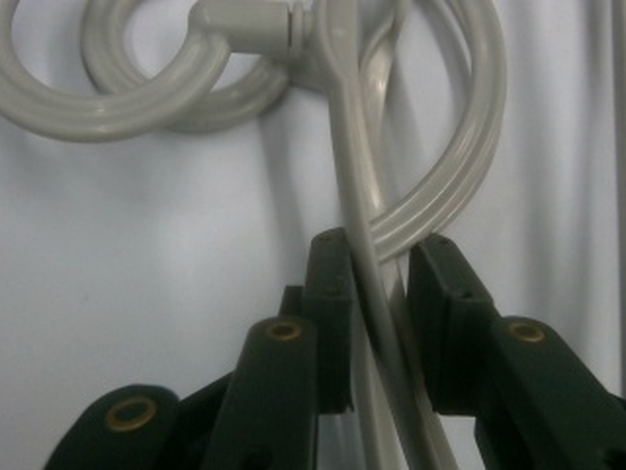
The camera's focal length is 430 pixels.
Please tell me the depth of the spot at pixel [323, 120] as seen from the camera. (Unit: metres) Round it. roughly 0.13 metres
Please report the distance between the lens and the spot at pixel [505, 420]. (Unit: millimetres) roughly 61 millimetres
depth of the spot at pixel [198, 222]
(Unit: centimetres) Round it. roughly 12 centimetres
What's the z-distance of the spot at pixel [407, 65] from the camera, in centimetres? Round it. roughly 14 centimetres
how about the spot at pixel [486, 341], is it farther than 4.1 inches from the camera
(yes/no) no
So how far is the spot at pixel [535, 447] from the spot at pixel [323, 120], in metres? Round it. roughly 0.11 metres
